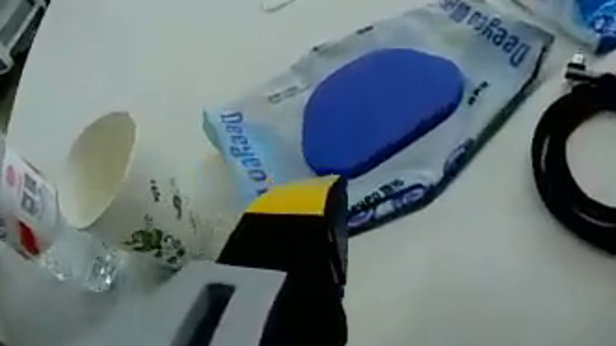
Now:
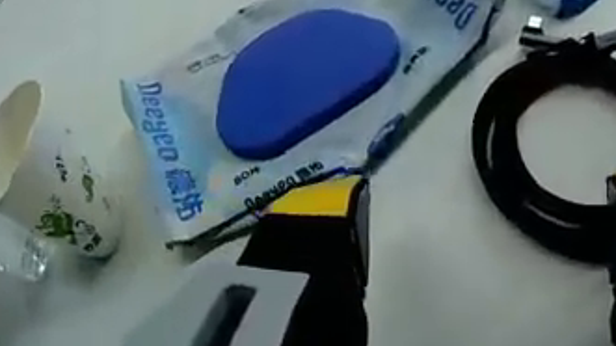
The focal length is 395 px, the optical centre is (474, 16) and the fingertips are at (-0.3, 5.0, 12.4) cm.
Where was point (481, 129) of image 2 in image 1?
[537, 150]
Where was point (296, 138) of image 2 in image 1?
[378, 160]
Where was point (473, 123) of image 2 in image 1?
[532, 147]
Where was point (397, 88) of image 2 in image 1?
[464, 117]
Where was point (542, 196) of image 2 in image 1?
[588, 203]
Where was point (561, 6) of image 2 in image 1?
[599, 43]
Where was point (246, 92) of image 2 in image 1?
[327, 121]
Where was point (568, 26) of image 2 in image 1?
[606, 62]
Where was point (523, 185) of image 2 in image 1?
[572, 195]
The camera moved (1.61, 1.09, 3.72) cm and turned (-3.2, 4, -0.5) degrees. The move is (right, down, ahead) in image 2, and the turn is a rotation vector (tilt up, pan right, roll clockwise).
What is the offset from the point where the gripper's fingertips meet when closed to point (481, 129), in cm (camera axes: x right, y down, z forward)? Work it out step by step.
Same point in image 1: (537, 150)
Lens distortion: too large to triangulate
Estimated depth ≈ 16.9 cm
Right of the camera ≈ 0.3 cm
Down from the camera ≈ 5.0 cm
From the fingertips = (right, down, depth) − fingertips = (0.3, 5.0, 16.9) − (-0.3, 5.0, 12.4) = (0.6, 0.0, 4.5) cm
If I closed now, would that point be between the fingertips? no
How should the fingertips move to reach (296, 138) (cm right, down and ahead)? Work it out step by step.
Same point in image 1: (378, 160)
Lens distortion: too large to triangulate
Estimated depth ≈ 17.0 cm
Right of the camera ≈ -8.6 cm
Down from the camera ≈ 5.9 cm
From the fingertips = (right, down, depth) − fingertips = (-8.6, 5.9, 17.0) − (-0.3, 5.0, 12.4) = (-8.3, 0.9, 4.6) cm
If I closed now, would that point be between the fingertips? no
